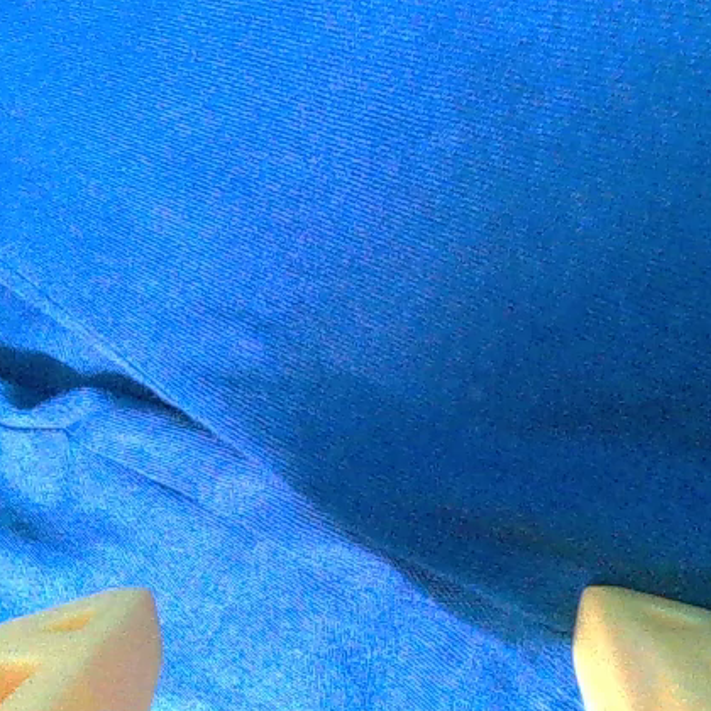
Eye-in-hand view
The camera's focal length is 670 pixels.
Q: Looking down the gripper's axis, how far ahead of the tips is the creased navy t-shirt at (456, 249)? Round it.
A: Approx. 0.03 m.
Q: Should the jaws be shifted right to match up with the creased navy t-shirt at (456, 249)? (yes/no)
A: Yes.
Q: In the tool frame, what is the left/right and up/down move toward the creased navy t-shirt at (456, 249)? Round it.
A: 0.01 m to the right / 0.05 m up.
